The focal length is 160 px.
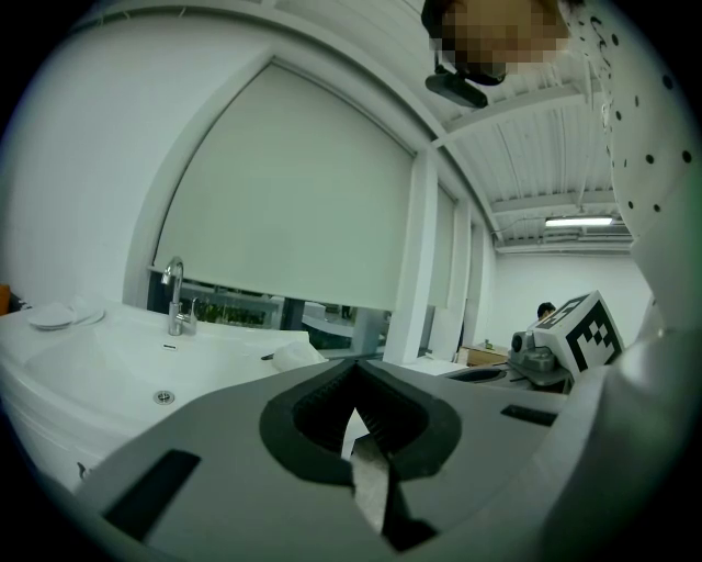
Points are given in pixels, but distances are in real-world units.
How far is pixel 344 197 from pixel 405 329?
105.0 cm

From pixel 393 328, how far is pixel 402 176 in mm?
1336

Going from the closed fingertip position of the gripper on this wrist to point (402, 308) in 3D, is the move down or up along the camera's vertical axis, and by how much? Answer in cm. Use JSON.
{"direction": "down", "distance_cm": 18.1}

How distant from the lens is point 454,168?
1.609m

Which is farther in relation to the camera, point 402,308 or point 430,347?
point 430,347

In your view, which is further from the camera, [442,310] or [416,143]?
[442,310]

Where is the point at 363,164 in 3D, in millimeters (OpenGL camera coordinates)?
(81, 842, -1060)

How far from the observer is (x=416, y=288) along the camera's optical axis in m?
1.223

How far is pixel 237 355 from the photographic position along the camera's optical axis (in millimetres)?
436

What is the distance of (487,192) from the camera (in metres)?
1.940

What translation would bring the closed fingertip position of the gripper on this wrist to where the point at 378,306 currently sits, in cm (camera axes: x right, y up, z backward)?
(19.0, -14.9, -110.3)

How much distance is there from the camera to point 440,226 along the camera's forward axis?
5.746 feet

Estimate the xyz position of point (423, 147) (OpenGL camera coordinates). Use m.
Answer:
(0.714, 1.321, -1.318)

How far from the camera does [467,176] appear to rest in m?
1.595

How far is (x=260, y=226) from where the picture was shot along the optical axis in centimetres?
72.6

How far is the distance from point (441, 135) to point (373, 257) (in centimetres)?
143.5

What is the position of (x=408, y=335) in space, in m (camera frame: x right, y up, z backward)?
(0.428, -0.426, -1.191)

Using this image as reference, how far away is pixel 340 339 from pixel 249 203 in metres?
1.528

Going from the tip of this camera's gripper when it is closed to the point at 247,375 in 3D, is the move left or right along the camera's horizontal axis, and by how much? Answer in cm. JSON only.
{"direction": "left", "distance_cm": 29.3}

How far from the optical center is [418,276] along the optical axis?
48.46 inches

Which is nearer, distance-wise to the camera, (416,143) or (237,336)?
(237,336)

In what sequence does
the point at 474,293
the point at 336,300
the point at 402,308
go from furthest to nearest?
the point at 474,293 > the point at 402,308 > the point at 336,300

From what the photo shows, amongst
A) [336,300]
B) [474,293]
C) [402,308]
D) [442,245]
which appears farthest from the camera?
[474,293]

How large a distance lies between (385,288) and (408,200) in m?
0.833

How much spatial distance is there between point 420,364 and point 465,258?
1402mm

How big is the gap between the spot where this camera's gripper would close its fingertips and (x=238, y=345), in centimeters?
57.7

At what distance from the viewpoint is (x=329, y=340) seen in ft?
5.557
